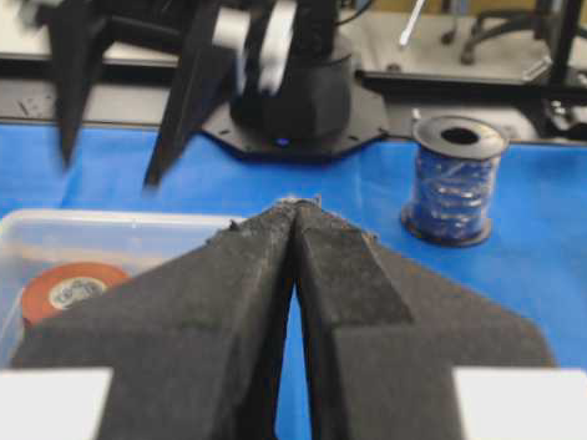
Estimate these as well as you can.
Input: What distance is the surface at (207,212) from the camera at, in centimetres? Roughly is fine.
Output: 60 cm.
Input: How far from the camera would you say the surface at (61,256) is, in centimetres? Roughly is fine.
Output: 48 cm.
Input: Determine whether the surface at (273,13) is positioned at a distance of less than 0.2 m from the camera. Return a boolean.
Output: False
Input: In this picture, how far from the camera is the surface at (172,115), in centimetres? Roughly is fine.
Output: 33 cm.
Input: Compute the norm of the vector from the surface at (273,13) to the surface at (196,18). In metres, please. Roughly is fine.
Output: 0.04 m.
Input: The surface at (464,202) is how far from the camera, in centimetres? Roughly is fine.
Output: 57 cm.
